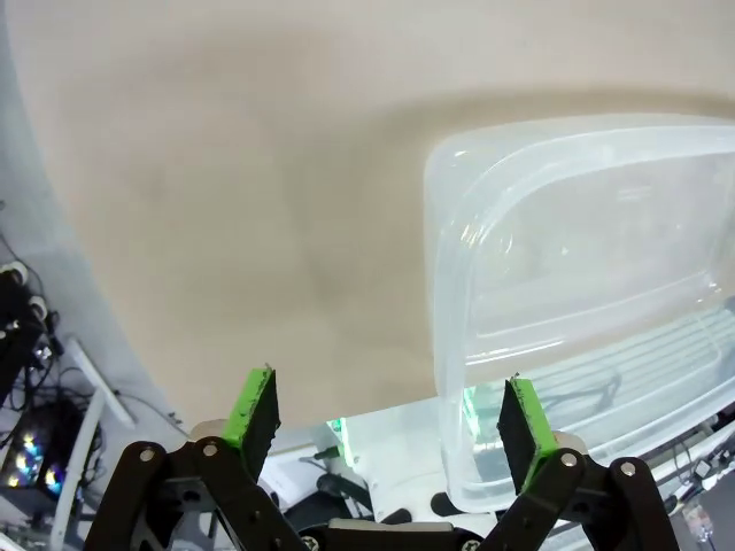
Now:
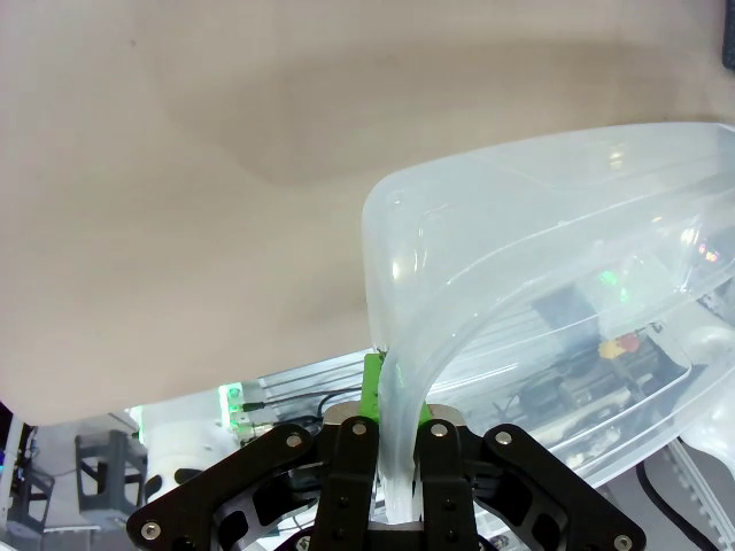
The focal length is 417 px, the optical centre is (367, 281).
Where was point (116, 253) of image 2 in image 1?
[540, 125]
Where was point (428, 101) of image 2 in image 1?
out of view
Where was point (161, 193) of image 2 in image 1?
[618, 58]
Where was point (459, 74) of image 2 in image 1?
out of view
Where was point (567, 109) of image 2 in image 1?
out of view
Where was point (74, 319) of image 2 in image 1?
[414, 233]
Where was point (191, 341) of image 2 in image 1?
[560, 288]
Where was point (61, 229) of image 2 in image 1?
[474, 62]
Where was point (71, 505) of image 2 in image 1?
hidden
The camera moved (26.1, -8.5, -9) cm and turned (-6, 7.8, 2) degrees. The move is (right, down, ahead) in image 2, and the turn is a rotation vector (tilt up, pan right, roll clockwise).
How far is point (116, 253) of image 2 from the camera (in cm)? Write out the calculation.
Same point in image 1: (540, 125)
Lens distortion: too large to triangulate
Estimated depth: about 29.0 cm
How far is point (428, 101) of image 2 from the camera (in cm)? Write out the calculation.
Same point in image 1: out of view, so can't triangulate
Estimated depth: about 28.7 cm
